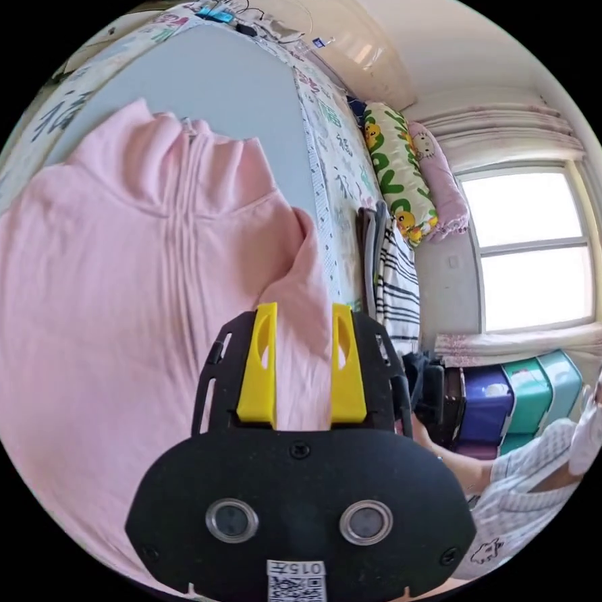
Between the spot at pixel [438, 237] and the spot at pixel [330, 250], the one lying at greater depth is the spot at pixel [438, 237].
The vector from the spot at pixel [438, 237] to the spot at pixel [216, 322] has a length of 1.449 m.
In this image, the depth of the spot at pixel [373, 218] is roughly 0.451 m.
In camera coordinates, the spot at pixel [432, 302] has a depth of 1.279 m.
Relative to the camera, the spot at pixel [402, 258] sits at a depth of 0.530 m.
